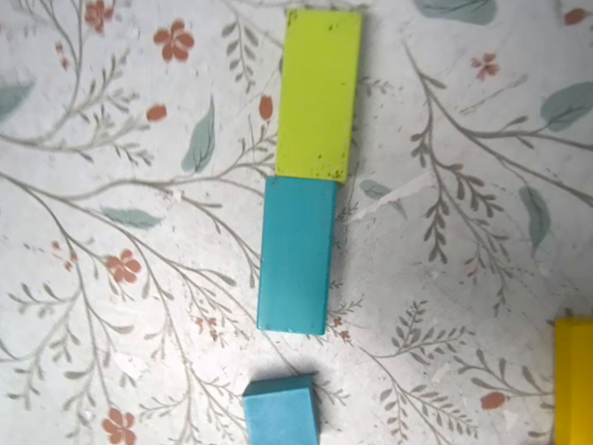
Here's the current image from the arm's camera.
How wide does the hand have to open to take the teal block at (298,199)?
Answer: That'd be about 1.1 inches.
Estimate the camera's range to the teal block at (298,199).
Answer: The depth is 6.4 inches.
